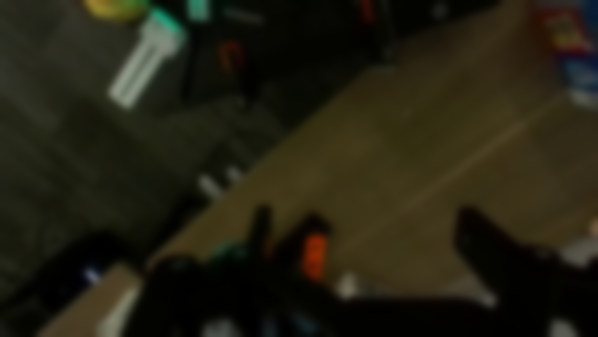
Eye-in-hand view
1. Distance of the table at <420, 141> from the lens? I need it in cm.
69.4 centimetres
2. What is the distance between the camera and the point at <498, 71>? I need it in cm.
63.5 centimetres
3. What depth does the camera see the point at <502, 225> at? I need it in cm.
76.9 centimetres
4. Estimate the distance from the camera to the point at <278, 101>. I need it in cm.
141.2 centimetres
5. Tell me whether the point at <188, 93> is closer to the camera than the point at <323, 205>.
yep
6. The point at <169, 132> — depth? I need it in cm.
148.2 centimetres
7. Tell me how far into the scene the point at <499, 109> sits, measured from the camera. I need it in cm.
66.3 centimetres
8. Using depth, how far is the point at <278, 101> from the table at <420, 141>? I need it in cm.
82.3 centimetres
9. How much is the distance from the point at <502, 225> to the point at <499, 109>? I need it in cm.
27.3 centimetres
